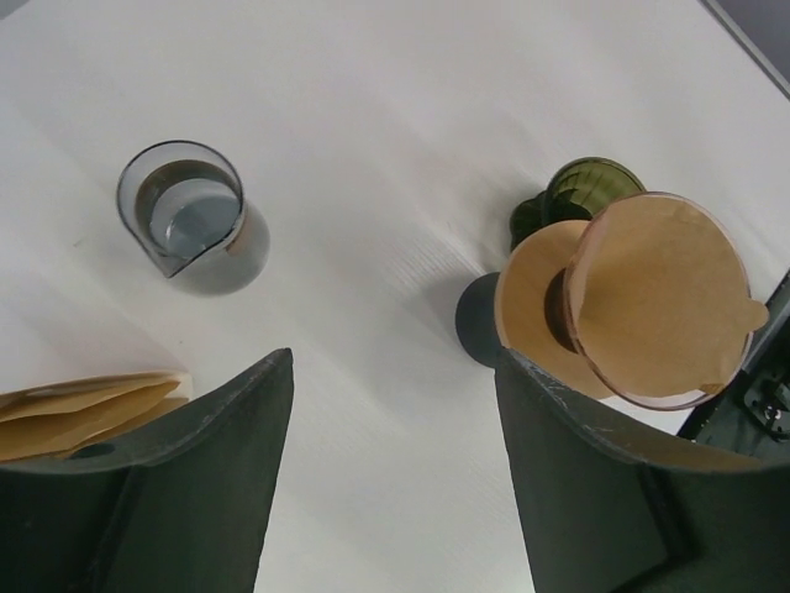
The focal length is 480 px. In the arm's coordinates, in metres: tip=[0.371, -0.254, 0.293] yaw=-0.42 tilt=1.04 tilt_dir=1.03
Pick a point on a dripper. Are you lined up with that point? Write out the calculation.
Dripper: at (661, 303)
Where the gripper would land, going straight down: (335, 367)
Error right in the image ~ 0.176 m
Error up in the image ~ 0.034 m
Image right, in the arm's axes = (cos(yaw), sin(yaw)) = (cos(-0.42), sin(-0.42)) = (0.913, -0.408)
Image up, in the arm's axes = (-sin(yaw), cos(yaw)) = (0.408, 0.913)
Move = error right * image right + error up * image up = 0.176 * (0.913, -0.408) + 0.034 * (0.408, 0.913) = (0.175, -0.041) m
Target = tip + move = (0.371, -0.254) + (0.175, -0.041) = (0.546, -0.295) m
Distance to move = sqrt(0.175**2 + (-0.041)**2) = 0.180 m
Lined up (within 0.02 m)? 0.180 >= 0.02, so no
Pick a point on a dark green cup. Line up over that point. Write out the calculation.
Dark green cup: at (590, 188)
Where the gripper would land, going straight down: (335, 367)
Error right in the image ~ 0.222 m
Error up in the image ~ 0.156 m
Image right, in the arm's axes = (cos(yaw), sin(yaw)) = (cos(-0.42), sin(-0.42)) = (0.913, -0.408)
Image up, in the arm's axes = (-sin(yaw), cos(yaw)) = (0.408, 0.913)
Move = error right * image right + error up * image up = 0.222 * (0.913, -0.408) + 0.156 * (0.408, 0.913) = (0.266, 0.052) m
Target = tip + move = (0.371, -0.254) + (0.266, 0.052) = (0.637, -0.202) m
Distance to move = sqrt(0.266**2 + 0.052**2) = 0.271 m
Lined up already (within 0.02 m)? 0.271 >= 0.02, so no
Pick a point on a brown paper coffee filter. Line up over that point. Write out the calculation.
Brown paper coffee filter: at (642, 278)
Where the gripper would land, going straight down: (335, 367)
Error right in the image ~ 0.171 m
Error up in the image ~ 0.049 m
Image right, in the arm's axes = (cos(yaw), sin(yaw)) = (cos(-0.42), sin(-0.42)) = (0.913, -0.408)
Image up, in the arm's axes = (-sin(yaw), cos(yaw)) = (0.408, 0.913)
Move = error right * image right + error up * image up = 0.171 * (0.913, -0.408) + 0.049 * (0.408, 0.913) = (0.176, -0.025) m
Target = tip + move = (0.371, -0.254) + (0.176, -0.025) = (0.547, -0.279) m
Distance to move = sqrt(0.176**2 + (-0.025)**2) = 0.178 m
Lined up already (within 0.02 m)? 0.178 >= 0.02, so no
